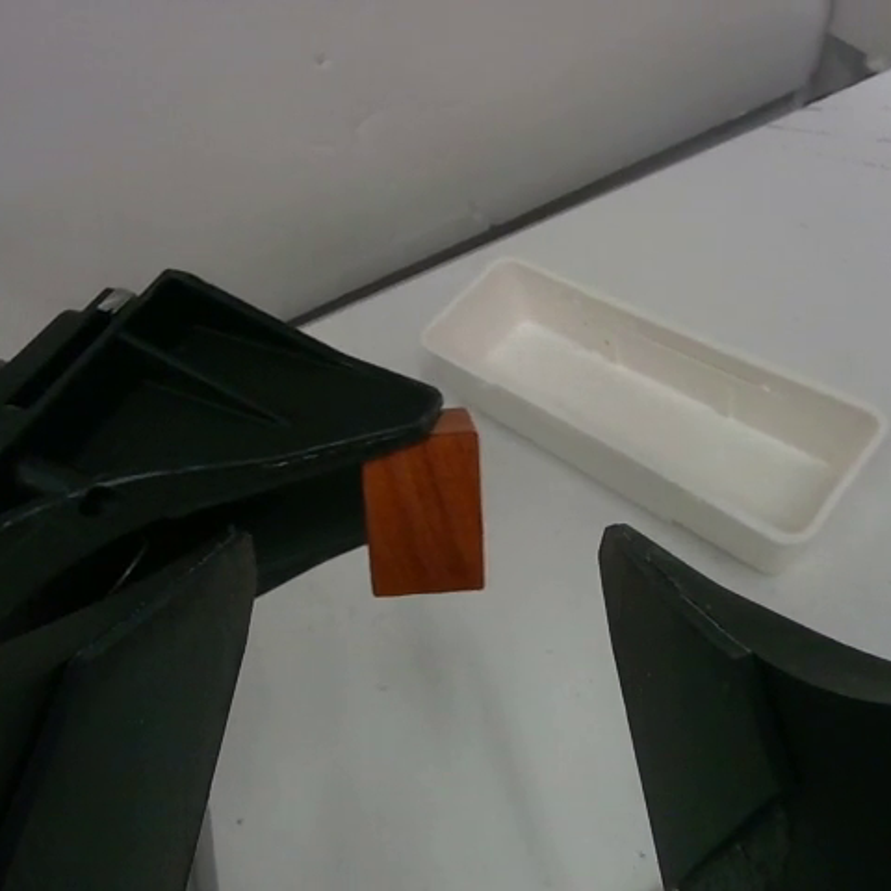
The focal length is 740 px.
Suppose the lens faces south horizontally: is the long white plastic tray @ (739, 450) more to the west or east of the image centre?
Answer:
west
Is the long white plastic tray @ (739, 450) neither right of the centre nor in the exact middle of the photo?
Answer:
no
